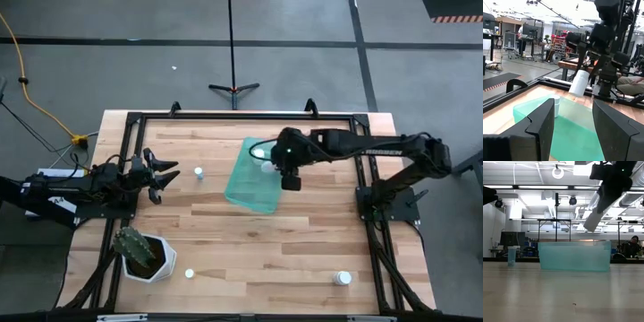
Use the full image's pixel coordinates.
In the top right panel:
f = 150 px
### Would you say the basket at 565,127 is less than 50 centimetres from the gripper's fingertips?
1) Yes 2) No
1

